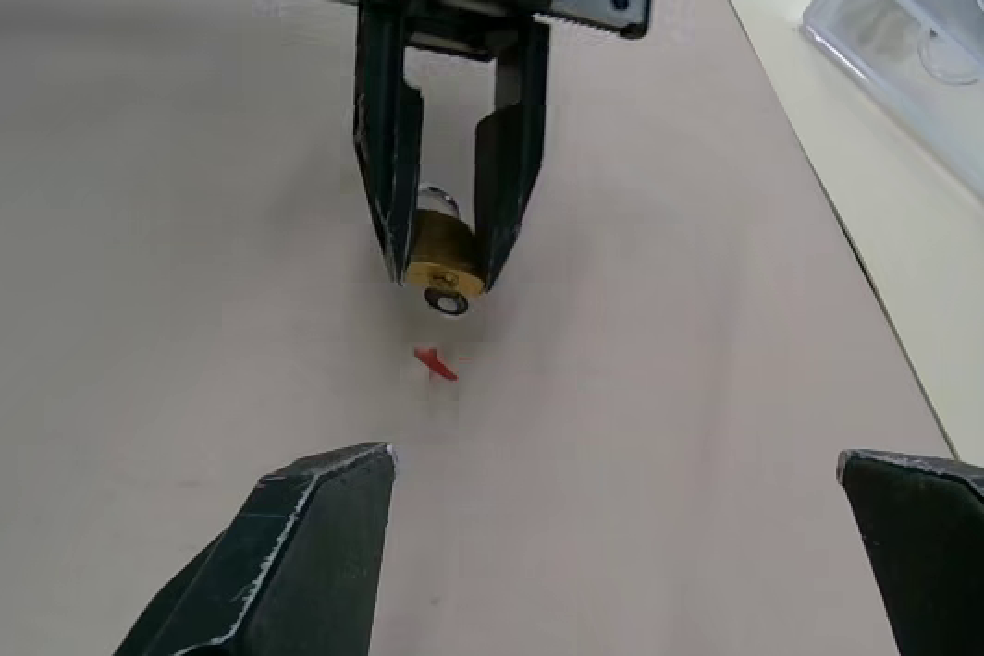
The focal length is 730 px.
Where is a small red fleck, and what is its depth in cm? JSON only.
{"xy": [426, 355], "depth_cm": 22.7}
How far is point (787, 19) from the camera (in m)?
0.431
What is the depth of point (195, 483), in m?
0.185
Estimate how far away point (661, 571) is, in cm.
22.3
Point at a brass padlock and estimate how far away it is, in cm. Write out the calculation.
Position in the image: (442, 265)
Opposite edges: (441, 311), (455, 216)
Span in pixels = sqrt((455 - 441)^2 + (311 - 216)^2) = 96 px
Actual span ≈ 2.8 cm
Depth = focal length * actual span / span in pixels = 730 * 2.8 / 96 = 21.3 cm
